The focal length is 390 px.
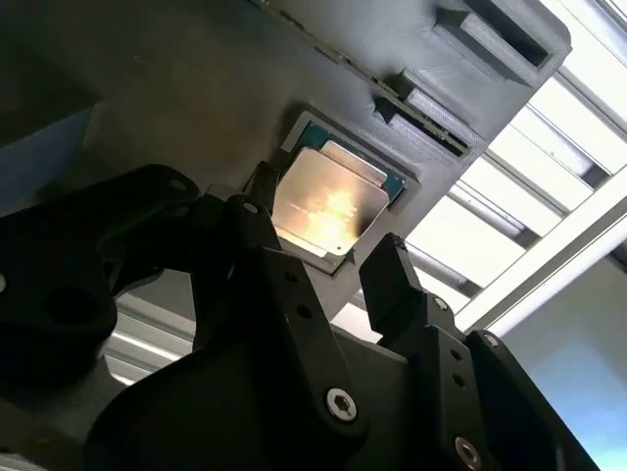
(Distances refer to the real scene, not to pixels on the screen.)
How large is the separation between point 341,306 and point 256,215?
110 mm

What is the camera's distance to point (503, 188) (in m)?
0.18

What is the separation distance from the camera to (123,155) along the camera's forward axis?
0.16 m

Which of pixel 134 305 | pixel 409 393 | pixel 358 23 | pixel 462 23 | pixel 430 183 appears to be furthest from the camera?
pixel 134 305

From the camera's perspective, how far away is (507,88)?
0.15 metres

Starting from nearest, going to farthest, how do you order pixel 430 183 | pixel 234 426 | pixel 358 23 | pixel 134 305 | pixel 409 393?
pixel 234 426 < pixel 409 393 < pixel 358 23 < pixel 430 183 < pixel 134 305

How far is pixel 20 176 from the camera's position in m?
0.12

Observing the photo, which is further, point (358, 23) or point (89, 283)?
point (358, 23)

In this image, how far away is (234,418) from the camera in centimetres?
6.3

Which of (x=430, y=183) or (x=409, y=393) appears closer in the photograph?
(x=409, y=393)

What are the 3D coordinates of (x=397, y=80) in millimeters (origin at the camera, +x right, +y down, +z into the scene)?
(32, -58, 147)

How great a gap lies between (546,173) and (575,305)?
128mm

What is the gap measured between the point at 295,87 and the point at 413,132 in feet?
0.16

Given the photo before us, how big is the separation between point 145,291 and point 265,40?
139 millimetres

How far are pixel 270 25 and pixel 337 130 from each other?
0.04 meters

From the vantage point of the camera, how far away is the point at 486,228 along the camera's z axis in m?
0.19

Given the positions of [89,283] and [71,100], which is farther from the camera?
[71,100]

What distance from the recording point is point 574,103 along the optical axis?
0.16m

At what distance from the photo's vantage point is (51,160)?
13.9 cm

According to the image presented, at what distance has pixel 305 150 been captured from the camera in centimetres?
14.6

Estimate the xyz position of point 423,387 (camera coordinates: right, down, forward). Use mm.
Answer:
(24, 32, 82)

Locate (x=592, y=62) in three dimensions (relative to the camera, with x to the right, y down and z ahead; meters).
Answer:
(0.111, -0.069, 0.153)

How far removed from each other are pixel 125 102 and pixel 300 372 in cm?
13.6
